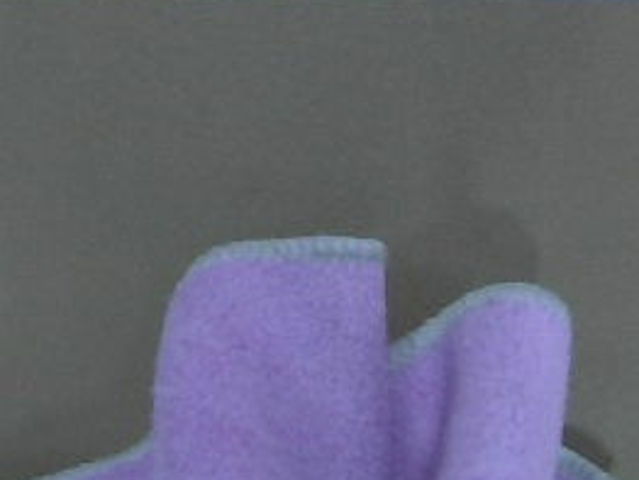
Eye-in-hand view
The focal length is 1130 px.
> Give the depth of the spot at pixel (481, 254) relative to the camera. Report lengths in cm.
26.1 cm.
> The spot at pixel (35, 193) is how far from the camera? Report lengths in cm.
25.8 cm.
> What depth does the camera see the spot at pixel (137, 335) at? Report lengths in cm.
26.2 cm.
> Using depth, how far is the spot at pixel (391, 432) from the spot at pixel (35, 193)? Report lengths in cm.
9.7 cm.
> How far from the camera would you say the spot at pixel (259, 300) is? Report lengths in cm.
23.7 cm.
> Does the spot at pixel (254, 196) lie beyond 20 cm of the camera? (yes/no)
Yes.
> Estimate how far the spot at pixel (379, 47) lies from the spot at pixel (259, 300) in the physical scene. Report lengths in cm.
6.5 cm.
